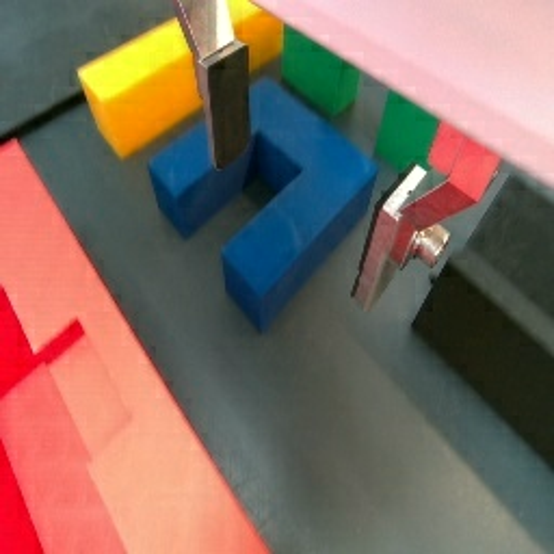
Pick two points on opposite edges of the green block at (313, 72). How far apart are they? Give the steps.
True size: about 6.5 cm
Opposite edges: (284, 53), (354, 100)
Size in pixels = sqrt((354 - 284)^2 + (100 - 53)^2) = 84 px
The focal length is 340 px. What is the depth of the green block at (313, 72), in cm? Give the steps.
Distance from the camera = focal length * true size / size in pixels = 340 * 6.5 / 84 = 26.3 cm
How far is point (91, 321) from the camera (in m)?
0.130
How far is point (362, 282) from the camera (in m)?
0.119
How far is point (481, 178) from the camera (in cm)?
8.1
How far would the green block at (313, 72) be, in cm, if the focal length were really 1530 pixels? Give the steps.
Distance from the camera = focal length * true size / size in pixels = 1530 * 6.5 / 84 = 118.4 cm
